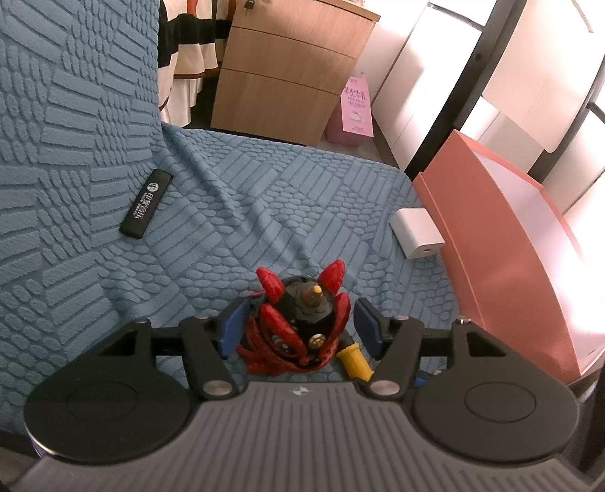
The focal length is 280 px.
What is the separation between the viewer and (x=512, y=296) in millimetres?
220

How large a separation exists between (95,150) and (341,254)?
247mm

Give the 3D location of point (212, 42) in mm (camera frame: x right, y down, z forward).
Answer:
(-249, -525, 605)

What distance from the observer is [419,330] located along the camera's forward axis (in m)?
0.090

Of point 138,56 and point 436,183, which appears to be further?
point 436,183

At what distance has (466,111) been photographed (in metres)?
0.321

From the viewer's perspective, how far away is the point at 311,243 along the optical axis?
0.919 feet

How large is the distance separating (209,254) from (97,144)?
13.9 cm

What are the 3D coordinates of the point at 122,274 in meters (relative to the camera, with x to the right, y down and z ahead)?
(-0.148, 0.032, 0.193)

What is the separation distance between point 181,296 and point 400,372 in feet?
0.619

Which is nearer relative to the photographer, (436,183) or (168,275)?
(168,275)

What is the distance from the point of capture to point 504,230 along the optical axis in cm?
24.3

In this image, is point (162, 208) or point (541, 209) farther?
point (541, 209)

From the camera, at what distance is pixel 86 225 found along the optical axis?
16.8cm

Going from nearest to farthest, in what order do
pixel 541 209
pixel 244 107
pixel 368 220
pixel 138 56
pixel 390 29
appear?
pixel 138 56 → pixel 368 220 → pixel 541 209 → pixel 244 107 → pixel 390 29

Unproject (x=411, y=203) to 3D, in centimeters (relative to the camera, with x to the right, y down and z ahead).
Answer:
(14.9, -4.5, 37.2)

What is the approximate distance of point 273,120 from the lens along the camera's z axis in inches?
36.64

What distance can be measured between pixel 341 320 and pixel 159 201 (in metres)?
0.208

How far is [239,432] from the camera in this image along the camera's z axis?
0.045 metres

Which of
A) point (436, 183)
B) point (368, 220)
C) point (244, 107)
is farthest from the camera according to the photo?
point (244, 107)

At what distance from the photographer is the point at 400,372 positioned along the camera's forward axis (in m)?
0.065

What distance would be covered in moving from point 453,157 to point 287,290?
0.310 meters

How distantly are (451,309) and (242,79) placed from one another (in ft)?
2.778
